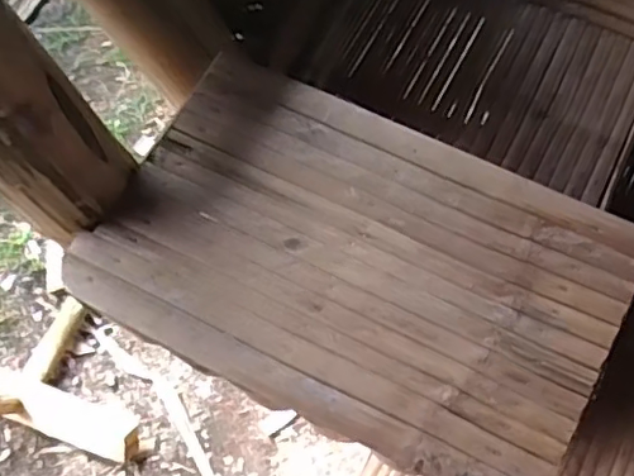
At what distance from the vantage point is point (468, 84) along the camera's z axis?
1.018 meters

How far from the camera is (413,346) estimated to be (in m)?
0.576

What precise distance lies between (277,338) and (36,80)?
10.35 inches

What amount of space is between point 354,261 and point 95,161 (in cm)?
23.1

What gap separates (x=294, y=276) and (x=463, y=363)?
0.541 ft

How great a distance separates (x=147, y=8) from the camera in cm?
76.0

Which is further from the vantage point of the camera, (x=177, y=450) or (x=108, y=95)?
(x=108, y=95)

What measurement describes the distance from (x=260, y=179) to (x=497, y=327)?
25.5 cm

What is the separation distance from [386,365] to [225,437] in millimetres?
1158

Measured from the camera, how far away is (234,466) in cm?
161.9

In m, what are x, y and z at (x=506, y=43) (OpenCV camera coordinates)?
(0.284, -0.291, 1.035)

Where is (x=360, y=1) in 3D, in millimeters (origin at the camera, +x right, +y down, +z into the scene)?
(65, -341, 1031)

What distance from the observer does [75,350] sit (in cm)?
177.9

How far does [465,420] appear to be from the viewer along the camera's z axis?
1.798ft

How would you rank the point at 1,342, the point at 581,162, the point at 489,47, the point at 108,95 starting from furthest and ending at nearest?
1. the point at 108,95
2. the point at 1,342
3. the point at 489,47
4. the point at 581,162

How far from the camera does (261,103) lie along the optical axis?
0.687 metres

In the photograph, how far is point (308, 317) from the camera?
602 millimetres

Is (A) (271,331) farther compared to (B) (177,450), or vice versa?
(B) (177,450)

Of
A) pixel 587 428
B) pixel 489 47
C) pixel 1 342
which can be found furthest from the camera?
pixel 1 342

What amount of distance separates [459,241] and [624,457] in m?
0.825

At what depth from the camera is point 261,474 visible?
5.259 ft

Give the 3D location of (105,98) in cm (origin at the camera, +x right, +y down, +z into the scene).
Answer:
(-57.9, -38.7, 207.1)

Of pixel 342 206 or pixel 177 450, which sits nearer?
pixel 342 206
